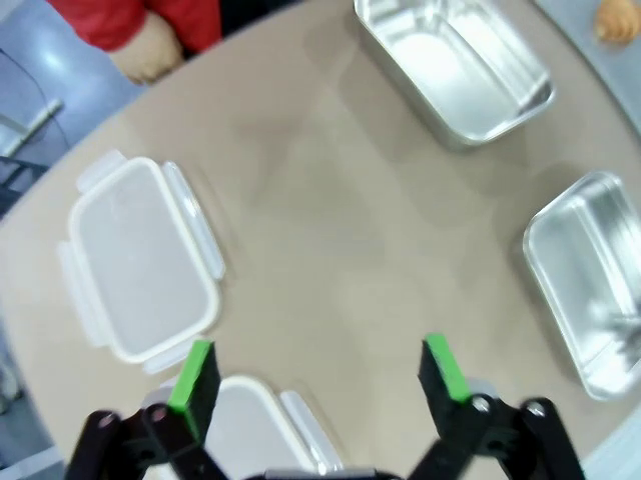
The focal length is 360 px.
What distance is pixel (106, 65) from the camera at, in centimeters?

138.0 cm

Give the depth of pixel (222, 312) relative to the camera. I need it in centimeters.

31.3 cm

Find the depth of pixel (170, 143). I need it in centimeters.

33.5 cm

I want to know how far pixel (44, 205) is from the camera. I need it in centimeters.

34.3 cm

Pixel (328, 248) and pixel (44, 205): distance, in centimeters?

34.0 cm

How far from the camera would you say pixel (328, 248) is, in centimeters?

31.2 cm

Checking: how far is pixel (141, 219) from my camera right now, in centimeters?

32.5 cm

